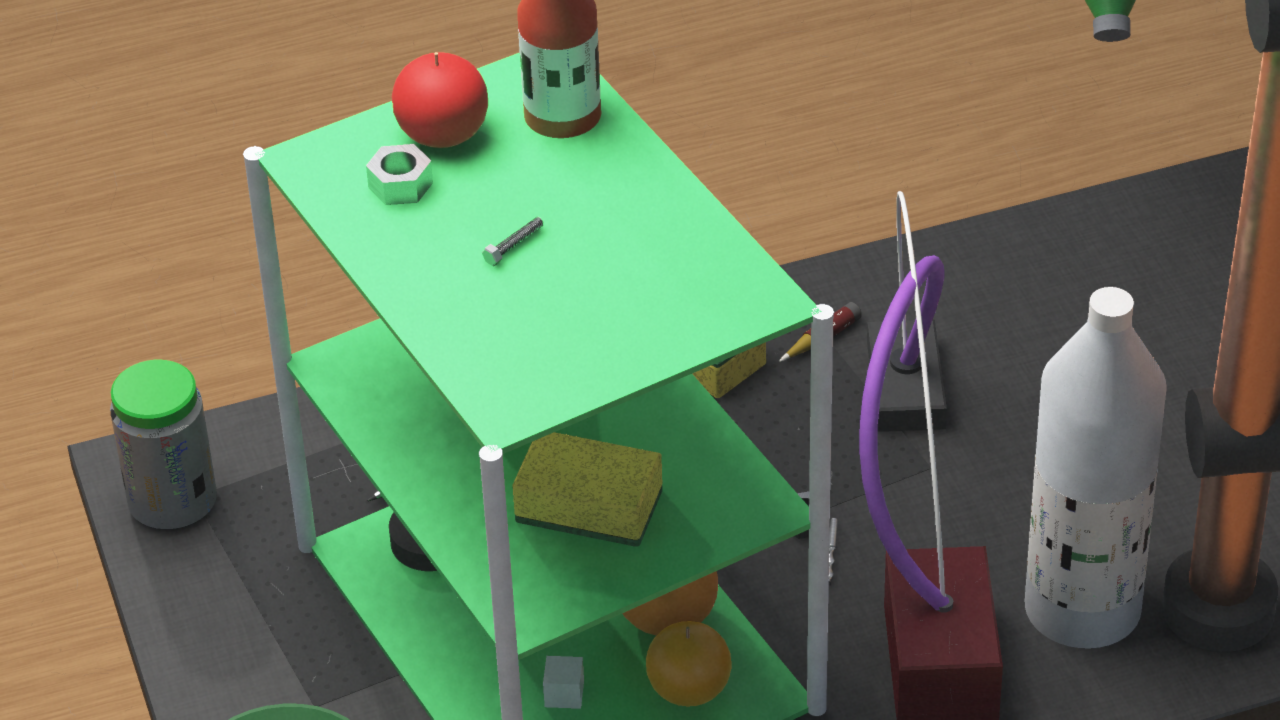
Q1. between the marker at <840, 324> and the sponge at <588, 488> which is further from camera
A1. marker

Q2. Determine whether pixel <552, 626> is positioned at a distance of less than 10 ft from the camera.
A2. yes

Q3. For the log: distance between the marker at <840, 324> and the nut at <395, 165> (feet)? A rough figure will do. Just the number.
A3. 2

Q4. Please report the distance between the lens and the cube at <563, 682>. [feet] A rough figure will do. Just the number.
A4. 8

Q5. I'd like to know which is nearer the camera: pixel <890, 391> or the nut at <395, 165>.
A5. nut at <395, 165>

